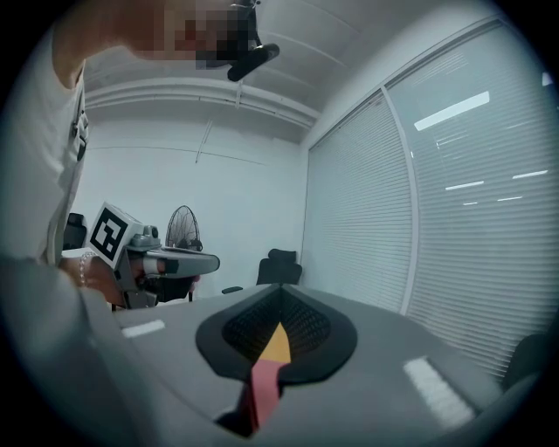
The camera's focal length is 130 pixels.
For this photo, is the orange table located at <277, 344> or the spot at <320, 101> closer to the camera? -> orange table located at <277, 344>
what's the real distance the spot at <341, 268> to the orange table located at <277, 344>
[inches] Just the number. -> 26.2
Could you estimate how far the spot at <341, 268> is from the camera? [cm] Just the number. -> 91.1
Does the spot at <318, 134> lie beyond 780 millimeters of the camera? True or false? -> True.
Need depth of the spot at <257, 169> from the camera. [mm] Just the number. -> 1633
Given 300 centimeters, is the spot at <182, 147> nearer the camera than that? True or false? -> True.
